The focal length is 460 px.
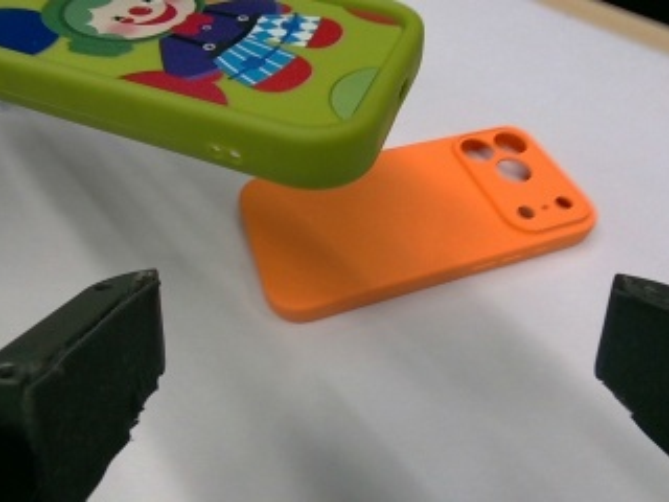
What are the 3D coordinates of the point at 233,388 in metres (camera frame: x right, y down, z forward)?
(-0.036, 0.049, 0.161)

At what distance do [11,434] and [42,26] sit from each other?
106mm

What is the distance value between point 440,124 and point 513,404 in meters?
0.158

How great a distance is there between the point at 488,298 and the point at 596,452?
0.065 metres

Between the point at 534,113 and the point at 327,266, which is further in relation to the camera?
the point at 534,113

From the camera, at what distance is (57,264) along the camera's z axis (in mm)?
193

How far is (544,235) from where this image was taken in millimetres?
193

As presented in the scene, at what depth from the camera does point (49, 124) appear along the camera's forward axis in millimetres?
251

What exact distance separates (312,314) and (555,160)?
0.521 ft

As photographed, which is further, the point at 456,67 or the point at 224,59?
the point at 456,67

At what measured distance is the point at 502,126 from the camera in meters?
0.234

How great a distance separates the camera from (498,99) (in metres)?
0.272

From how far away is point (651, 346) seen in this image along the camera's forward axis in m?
0.076

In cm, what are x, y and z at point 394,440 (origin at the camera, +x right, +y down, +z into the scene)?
(2.0, 6.3, 15.1)

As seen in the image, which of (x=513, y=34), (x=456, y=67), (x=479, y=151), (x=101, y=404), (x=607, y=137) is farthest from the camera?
(x=513, y=34)

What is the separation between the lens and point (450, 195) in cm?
20.5

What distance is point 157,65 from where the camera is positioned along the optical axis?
0.103 meters

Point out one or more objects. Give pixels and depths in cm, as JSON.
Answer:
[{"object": "orange case", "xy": [414, 224], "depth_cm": 19.5}]
